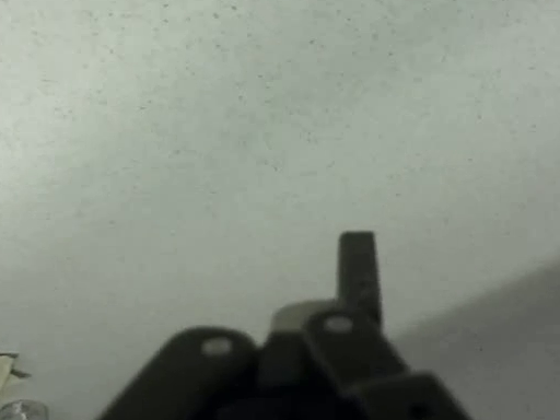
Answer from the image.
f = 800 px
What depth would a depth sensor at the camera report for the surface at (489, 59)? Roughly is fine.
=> Estimated at 437mm.
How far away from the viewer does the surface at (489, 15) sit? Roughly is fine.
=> Roughly 414mm.
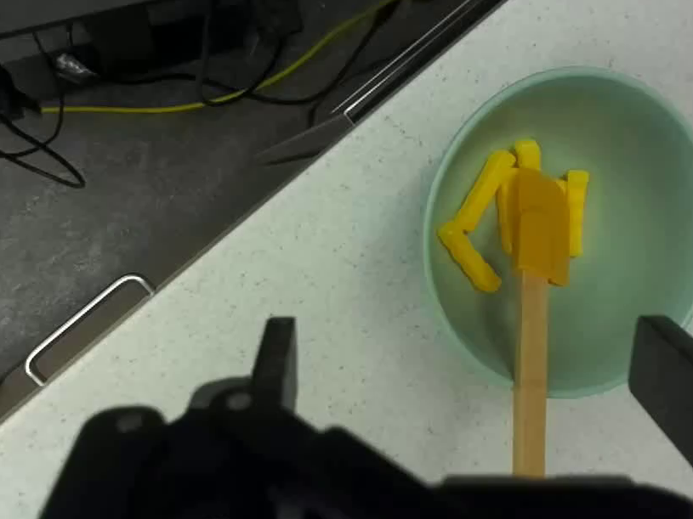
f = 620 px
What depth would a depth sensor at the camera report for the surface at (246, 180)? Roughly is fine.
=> Estimated at 1343mm.
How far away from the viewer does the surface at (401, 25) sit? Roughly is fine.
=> Roughly 1388mm.
